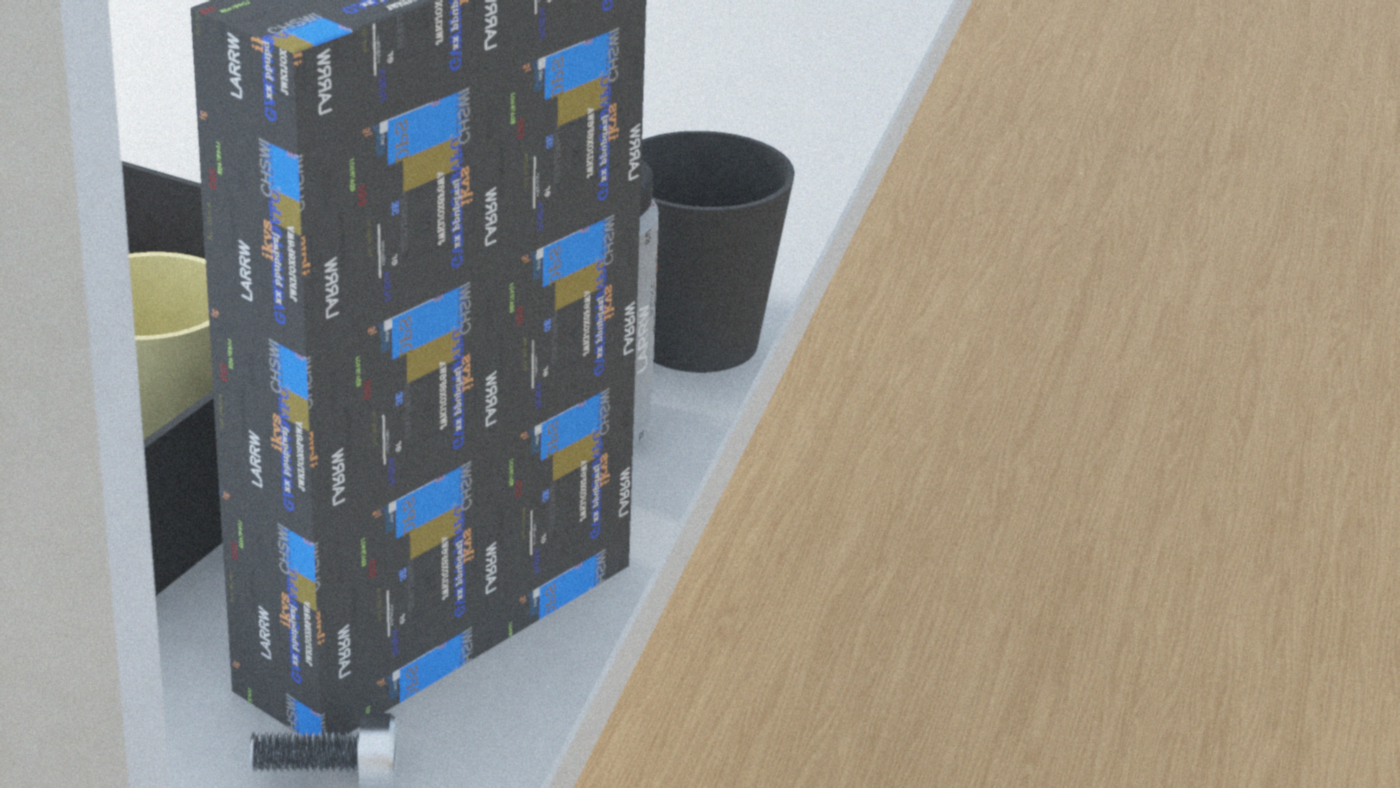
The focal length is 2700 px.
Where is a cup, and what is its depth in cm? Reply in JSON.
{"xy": [714, 244], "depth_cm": 129.5}
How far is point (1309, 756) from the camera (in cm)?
207.3
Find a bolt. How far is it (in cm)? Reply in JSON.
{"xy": [334, 751], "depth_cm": 104.5}
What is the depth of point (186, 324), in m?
1.27
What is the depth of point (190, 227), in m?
1.35
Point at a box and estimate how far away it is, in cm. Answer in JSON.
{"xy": [415, 329], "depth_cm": 102.3}
